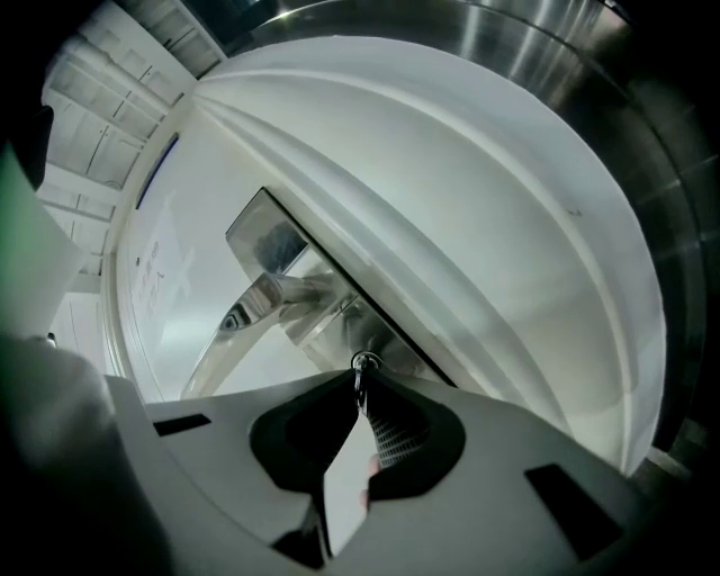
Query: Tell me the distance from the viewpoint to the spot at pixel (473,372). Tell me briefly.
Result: About 94mm from the camera.
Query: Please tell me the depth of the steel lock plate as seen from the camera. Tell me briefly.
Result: It's about 133mm away.
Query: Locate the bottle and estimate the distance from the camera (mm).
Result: I can't answer that: there isn't a bottle in the photo.
